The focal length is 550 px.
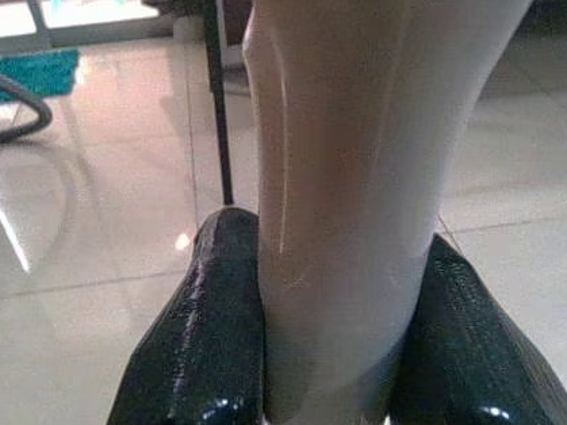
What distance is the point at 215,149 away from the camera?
1363mm

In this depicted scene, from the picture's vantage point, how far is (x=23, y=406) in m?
0.88

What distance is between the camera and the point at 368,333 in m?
0.07

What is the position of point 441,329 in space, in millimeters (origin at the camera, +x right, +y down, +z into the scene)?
(19, 14, 67)

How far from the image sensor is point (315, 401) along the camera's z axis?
0.07 meters

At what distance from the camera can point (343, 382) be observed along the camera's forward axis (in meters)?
0.07

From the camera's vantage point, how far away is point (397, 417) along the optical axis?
3.08 inches

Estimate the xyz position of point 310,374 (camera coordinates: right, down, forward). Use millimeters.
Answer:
(3, 20, 69)

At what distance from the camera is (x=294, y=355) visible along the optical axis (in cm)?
6.8

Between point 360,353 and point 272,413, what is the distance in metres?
0.02

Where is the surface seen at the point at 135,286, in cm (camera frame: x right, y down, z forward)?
(-27.8, 13.9, 104.4)

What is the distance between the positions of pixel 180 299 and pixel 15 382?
3.227ft

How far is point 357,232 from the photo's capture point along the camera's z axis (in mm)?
56

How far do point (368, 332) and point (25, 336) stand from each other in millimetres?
1039

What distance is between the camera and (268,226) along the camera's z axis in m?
0.06
